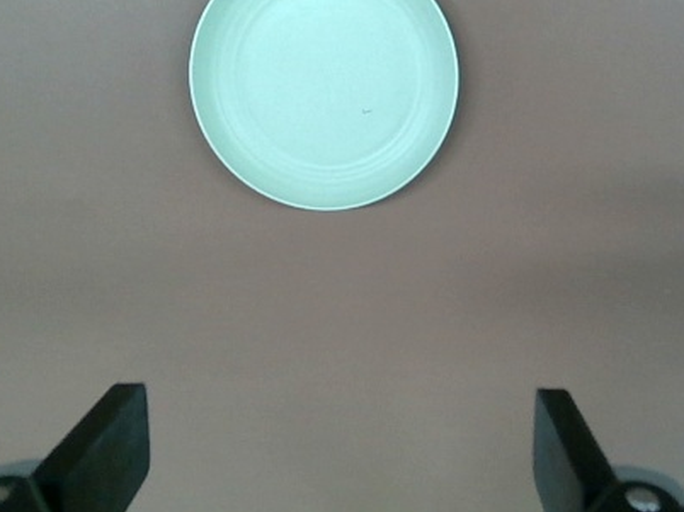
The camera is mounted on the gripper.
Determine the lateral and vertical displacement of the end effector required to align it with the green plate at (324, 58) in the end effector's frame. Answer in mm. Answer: Left by 42 mm, then up by 101 mm
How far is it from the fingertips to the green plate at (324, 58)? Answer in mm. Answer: Around 434 mm
